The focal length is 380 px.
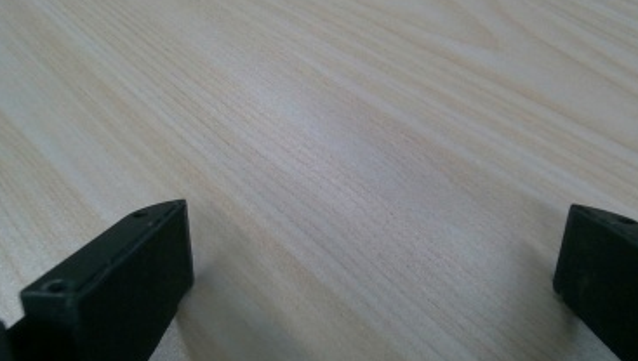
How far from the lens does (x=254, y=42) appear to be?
13.8 centimetres

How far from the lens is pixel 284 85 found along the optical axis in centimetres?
12.8

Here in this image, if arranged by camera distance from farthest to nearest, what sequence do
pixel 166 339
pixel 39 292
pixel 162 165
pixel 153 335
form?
pixel 162 165 → pixel 166 339 → pixel 153 335 → pixel 39 292

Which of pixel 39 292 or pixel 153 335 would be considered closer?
pixel 39 292

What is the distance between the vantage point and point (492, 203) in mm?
105

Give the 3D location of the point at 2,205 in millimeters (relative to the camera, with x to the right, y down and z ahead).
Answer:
(-90, 7, 111)

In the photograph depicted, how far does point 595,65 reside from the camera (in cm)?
12.8

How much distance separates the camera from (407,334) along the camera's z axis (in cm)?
9.0

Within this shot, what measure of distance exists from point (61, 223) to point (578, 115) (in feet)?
0.524

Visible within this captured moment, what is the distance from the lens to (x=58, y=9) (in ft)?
0.492

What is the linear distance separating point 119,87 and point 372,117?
0.281 ft

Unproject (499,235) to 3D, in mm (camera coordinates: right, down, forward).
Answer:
(50, 15, 101)

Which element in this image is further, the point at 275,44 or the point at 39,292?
the point at 275,44

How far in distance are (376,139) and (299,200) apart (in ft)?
0.101

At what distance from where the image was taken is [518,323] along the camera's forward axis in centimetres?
9.0

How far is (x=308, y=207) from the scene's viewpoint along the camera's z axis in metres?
0.107

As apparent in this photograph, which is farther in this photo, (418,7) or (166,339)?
(418,7)

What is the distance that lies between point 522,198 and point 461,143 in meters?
0.024

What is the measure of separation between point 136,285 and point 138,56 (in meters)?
0.103

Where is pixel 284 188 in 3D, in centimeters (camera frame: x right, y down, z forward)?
(-1.0, 0.2, 11.0)

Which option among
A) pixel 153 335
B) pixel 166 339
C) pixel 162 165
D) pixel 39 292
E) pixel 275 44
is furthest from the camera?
pixel 275 44

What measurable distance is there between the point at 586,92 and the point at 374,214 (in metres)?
0.086

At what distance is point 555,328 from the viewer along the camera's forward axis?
0.293 ft
